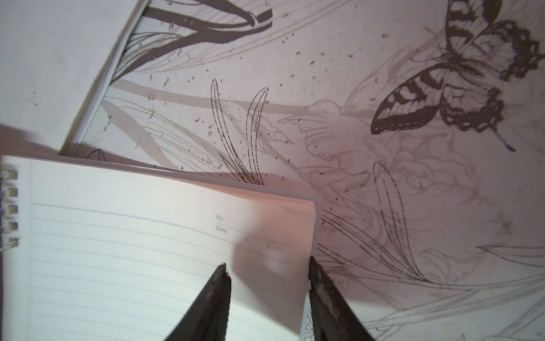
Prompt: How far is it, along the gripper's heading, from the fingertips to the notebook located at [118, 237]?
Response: approximately 2.2 cm

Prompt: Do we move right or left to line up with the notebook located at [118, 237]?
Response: left

